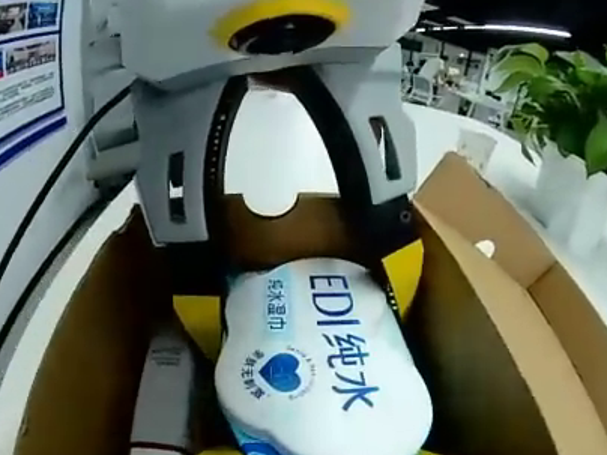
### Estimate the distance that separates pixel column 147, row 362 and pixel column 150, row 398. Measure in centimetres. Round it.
about 2 cm

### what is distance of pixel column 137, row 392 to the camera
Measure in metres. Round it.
about 0.13 m

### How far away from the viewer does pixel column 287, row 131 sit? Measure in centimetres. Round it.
about 64 cm

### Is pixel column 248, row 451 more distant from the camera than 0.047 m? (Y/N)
Y

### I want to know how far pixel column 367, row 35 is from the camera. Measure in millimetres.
about 74 mm

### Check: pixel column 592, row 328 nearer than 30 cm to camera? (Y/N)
Y

